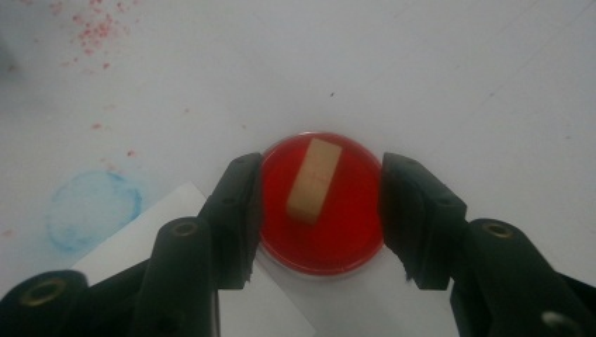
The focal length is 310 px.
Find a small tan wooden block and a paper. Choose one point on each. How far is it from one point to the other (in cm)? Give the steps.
Small tan wooden block: pixel (315, 174), depth ≈ 13.9 cm
Paper: pixel (259, 313), depth ≈ 14.9 cm
Difference across the image ≈ 7.4 cm
Depth difference = 14.9 - 13.9 = 1.0 cm
Straight-line distance = √(difference across the image² + depth difference²) = √(7.4² + 1.0²) = 7.5 cm
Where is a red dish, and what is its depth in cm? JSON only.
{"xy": [324, 249], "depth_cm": 14.9}
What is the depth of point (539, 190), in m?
0.18
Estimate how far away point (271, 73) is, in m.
0.20
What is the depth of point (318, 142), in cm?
14.7
